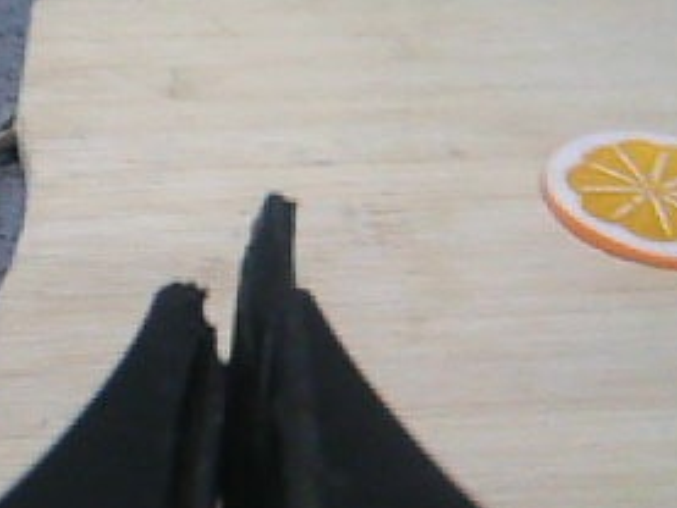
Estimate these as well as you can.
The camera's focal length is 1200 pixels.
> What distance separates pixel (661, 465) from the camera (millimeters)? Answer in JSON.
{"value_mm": 257}
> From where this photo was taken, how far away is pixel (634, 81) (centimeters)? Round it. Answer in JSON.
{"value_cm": 38}
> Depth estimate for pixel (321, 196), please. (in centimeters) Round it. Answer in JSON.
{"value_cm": 32}
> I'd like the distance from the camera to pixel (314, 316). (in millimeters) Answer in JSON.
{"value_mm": 113}
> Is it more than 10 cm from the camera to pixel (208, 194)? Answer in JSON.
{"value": true}
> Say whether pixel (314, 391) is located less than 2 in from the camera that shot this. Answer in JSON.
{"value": false}
